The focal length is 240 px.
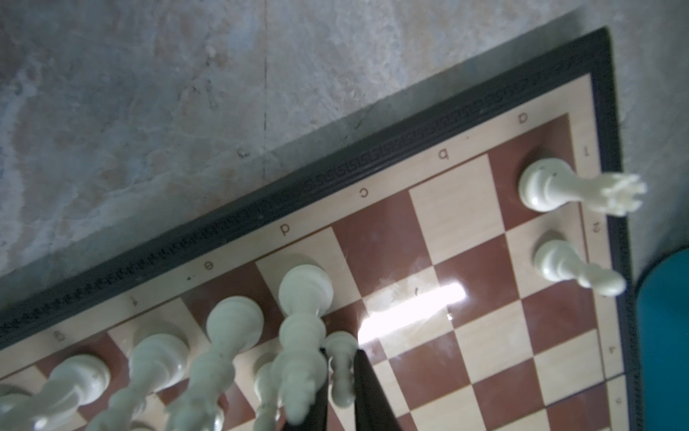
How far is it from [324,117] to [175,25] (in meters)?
0.057

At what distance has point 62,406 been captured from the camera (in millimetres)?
81

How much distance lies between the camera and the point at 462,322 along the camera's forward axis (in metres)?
0.104

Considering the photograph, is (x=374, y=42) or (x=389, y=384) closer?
(x=374, y=42)

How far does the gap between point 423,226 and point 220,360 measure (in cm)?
7.8

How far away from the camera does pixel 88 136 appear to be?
89mm

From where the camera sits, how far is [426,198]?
0.090 metres

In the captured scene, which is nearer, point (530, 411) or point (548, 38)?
point (548, 38)

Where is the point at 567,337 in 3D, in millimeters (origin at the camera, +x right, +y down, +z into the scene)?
(105, 50, 111)

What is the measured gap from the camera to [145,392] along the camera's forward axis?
0.262ft

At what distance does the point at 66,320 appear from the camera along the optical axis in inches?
3.52

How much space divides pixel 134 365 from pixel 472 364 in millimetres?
137

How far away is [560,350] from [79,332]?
20.3 centimetres

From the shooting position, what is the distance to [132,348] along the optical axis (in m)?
0.094

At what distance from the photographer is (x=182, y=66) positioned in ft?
0.282

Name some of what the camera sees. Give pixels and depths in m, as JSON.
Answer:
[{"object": "white pawn", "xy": [341, 372], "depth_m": 0.086}, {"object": "white rook", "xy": [548, 184], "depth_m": 0.084}]

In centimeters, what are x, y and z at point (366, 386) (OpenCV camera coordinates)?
(0.8, 4.6, 7.3)
